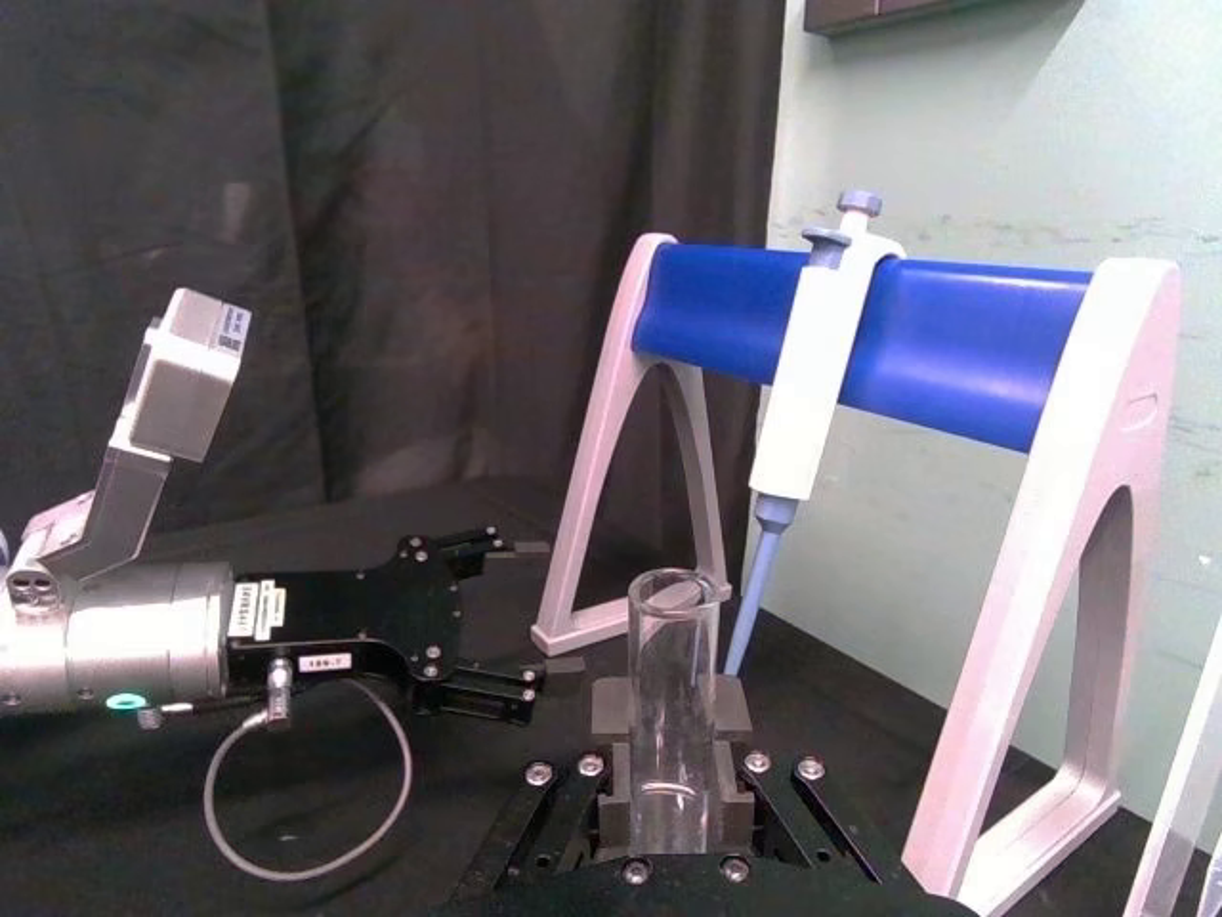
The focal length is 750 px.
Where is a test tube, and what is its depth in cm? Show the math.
Pixel: (673, 621)
Opposite edges: (632, 711), (713, 711)
Apparent size = 713 − 632 = 81 px
Real size ≈ 1.5 cm
Distance from the camera = focal length × real size / apparent size = 750 × 1.5 / 81 = 13.9 cm
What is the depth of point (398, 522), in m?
0.715
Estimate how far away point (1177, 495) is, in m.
0.600
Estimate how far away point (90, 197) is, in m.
0.568
